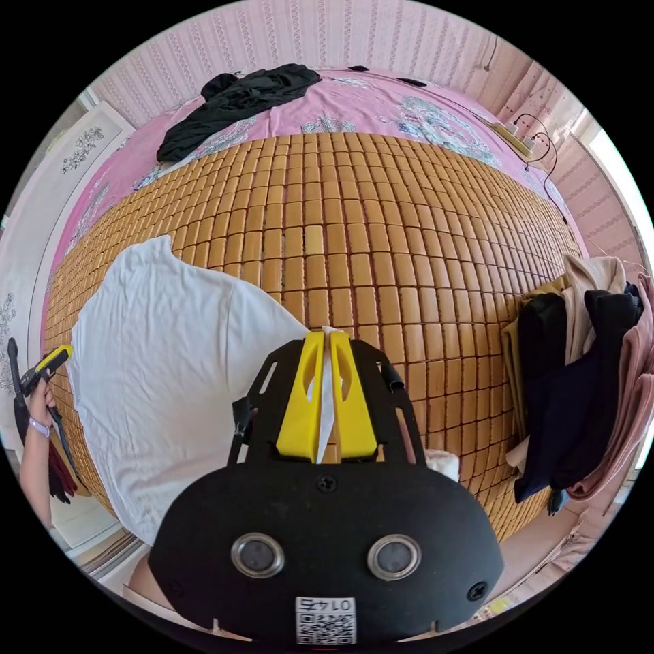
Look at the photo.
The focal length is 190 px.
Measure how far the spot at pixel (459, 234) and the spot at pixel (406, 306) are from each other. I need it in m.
0.135 m
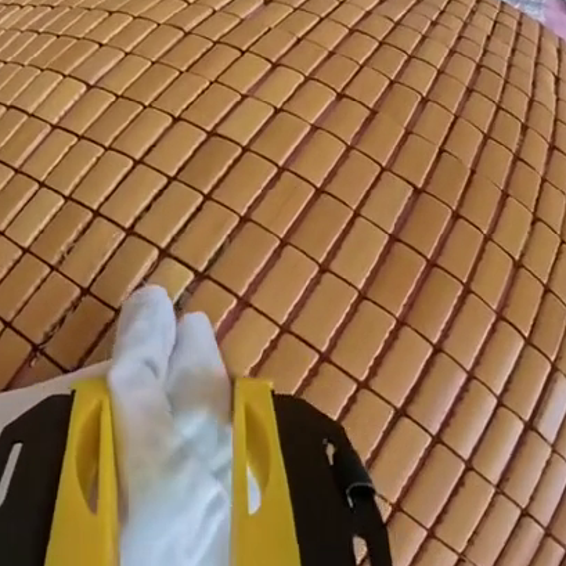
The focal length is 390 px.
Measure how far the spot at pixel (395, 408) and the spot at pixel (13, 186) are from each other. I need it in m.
0.233 m
